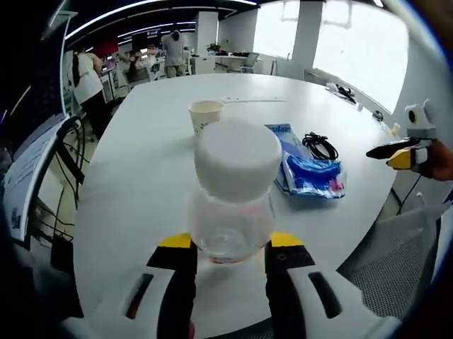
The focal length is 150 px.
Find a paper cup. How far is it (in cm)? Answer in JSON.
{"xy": [205, 114], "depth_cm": 27.0}
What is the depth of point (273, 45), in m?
2.72
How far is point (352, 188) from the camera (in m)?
0.27
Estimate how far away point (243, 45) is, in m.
3.63
